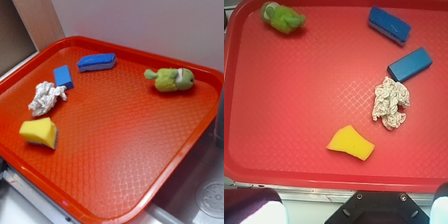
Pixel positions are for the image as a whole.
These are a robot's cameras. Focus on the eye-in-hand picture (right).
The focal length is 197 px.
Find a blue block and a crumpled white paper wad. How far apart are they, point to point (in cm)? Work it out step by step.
Blue block: at (409, 64), depth ≈ 28.9 cm
Crumpled white paper wad: at (390, 101), depth ≈ 26.4 cm
Gap across the image ≈ 6.9 cm
Depth gap = 28.9 - 26.4 = 2.5 cm
Distance = sqrt(gap across the image^2 + depth gap^2) = sqrt(6.9^2 + 2.5^2) = 7.3 cm
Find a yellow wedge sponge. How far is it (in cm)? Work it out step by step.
Location: (350, 142)
Edges: (335, 134), (368, 156)
Apparent size = sqrt((368 - 335)^2 + (156 - 134)^2) = 40 px
Actual size ≈ 5.5 cm
Distance from the camera = focal length * actual size / apparent size = 197 * 5.5 / 40 = 27.1 cm
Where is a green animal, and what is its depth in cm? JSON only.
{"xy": [281, 18], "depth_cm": 28.2}
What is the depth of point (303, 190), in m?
0.289
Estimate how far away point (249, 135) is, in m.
0.296
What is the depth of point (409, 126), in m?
0.292
